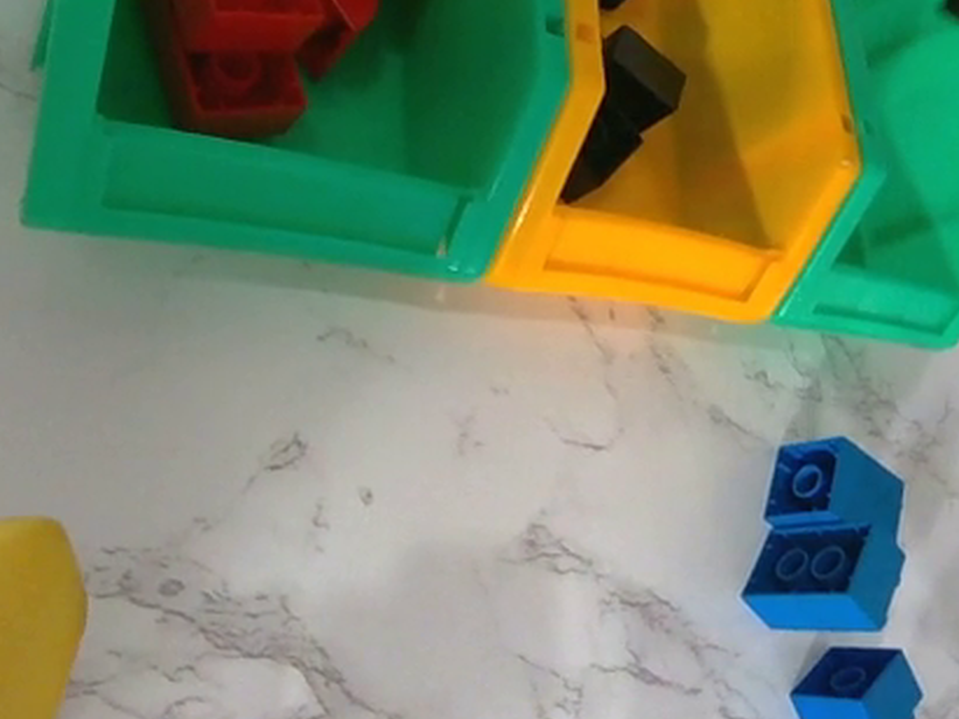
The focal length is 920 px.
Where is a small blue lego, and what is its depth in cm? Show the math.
Position in the image: (829, 577)
Opposite edges: (750, 577), (899, 577)
Apparent span = 899 - 750 = 149 px
Real span ≈ 5.2 cm
Depth = focal length × real span / apparent span = 920 × 5.2 / 149 = 32.1 cm
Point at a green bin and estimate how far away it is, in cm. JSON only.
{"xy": [463, 17], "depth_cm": 27.4}
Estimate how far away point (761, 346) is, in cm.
37.5
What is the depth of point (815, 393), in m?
0.386
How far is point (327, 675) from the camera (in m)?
0.242
